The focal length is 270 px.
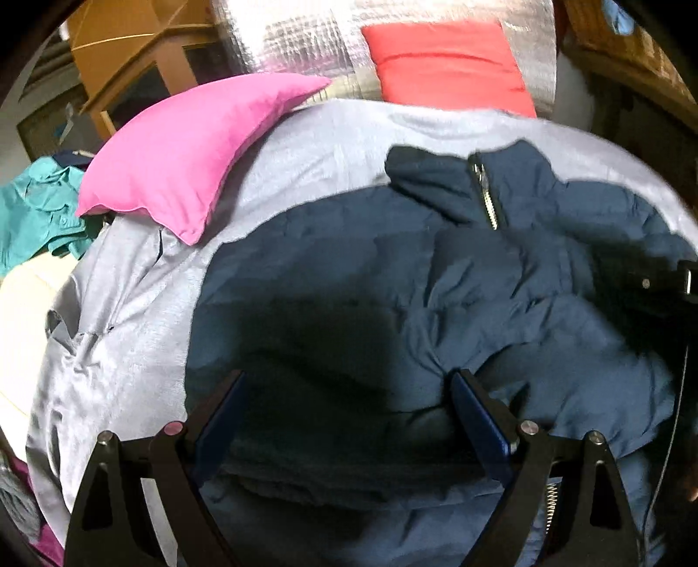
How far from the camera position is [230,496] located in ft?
0.365

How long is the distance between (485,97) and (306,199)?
0.510 meters

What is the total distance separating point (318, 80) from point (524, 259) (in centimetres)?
46.5

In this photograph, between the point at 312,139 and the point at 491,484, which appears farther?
the point at 312,139

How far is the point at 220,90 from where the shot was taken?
10.74 inches

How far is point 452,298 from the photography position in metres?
0.127

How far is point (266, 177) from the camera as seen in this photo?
13.93 inches

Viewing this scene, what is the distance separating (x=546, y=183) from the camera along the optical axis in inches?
7.25

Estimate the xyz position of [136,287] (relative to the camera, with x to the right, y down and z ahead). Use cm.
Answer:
(-31.8, -1.7, 30.8)

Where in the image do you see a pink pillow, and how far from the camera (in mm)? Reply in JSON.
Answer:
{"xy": [183, 148], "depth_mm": 235}

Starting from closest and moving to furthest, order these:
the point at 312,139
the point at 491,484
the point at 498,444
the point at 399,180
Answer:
the point at 498,444 → the point at 491,484 → the point at 399,180 → the point at 312,139

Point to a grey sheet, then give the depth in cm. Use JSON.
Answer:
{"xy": [144, 279], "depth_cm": 31.5}

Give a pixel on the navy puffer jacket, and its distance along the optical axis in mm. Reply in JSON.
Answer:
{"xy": [349, 279], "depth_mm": 155}

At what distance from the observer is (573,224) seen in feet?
0.537

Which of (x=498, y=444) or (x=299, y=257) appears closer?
(x=498, y=444)

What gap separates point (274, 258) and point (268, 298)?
0.049 m

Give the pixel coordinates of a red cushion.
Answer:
(445,61)

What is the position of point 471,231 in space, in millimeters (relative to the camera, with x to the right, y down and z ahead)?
(81, -45, 159)

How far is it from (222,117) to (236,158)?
0.208 feet

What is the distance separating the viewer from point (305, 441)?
0.105 metres

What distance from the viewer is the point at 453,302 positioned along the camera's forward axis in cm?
12.6
